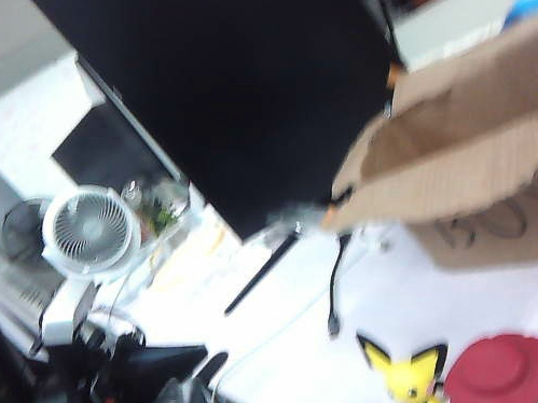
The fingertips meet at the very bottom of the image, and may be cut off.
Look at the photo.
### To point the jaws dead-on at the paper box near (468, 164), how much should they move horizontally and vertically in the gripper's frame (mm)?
168 millimeters to the right; 79 millimeters down

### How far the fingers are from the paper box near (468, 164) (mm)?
308 millimeters

